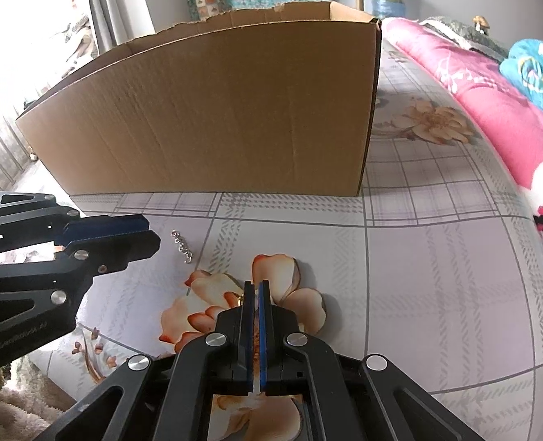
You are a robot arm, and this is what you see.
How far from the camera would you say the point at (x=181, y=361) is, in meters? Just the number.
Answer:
0.06
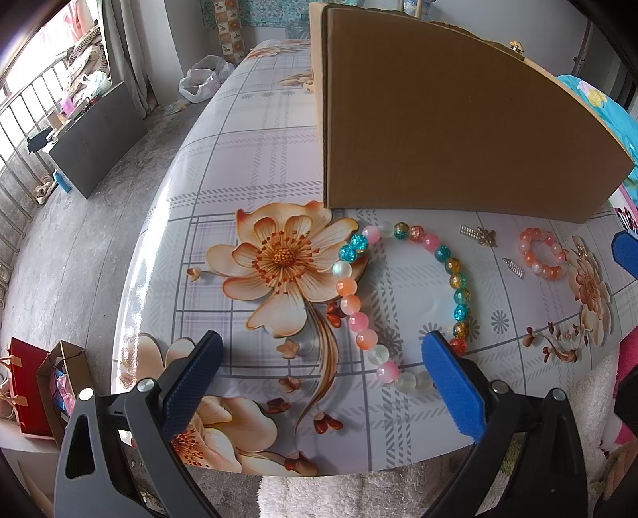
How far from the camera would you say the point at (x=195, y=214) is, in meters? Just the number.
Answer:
0.15
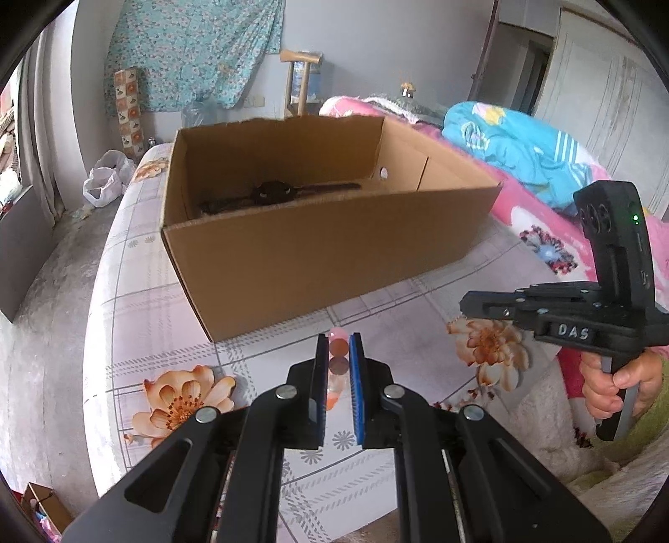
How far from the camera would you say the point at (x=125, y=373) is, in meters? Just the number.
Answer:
0.15
